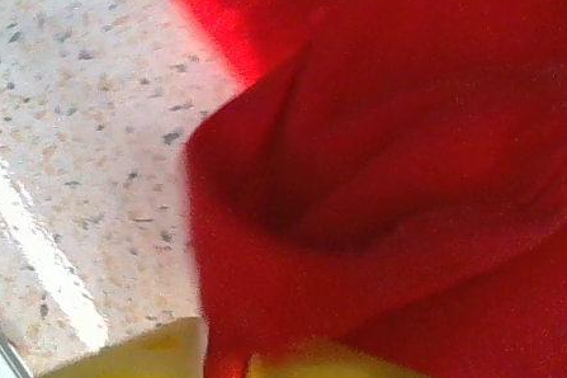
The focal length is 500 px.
1. How should I move, left or right, to get my gripper in line with the red cloth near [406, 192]?
right
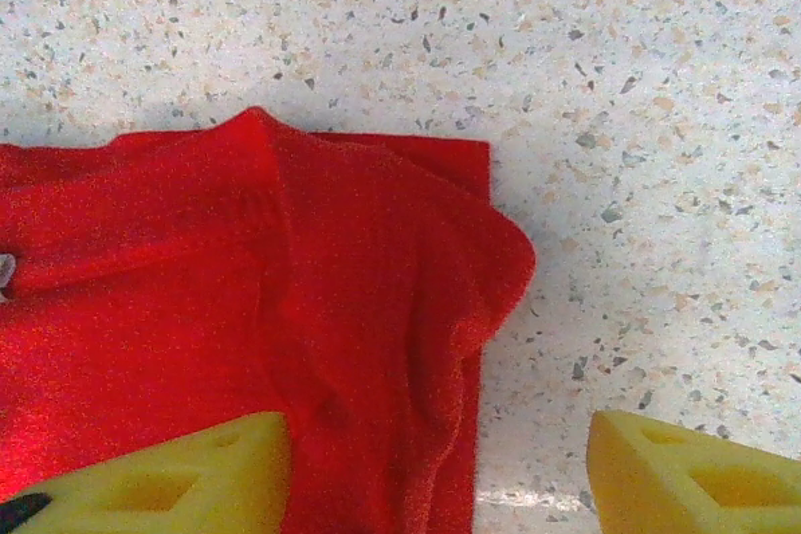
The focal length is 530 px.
2. How should I move, left or right, to get my gripper in line with the red cloth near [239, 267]?
left
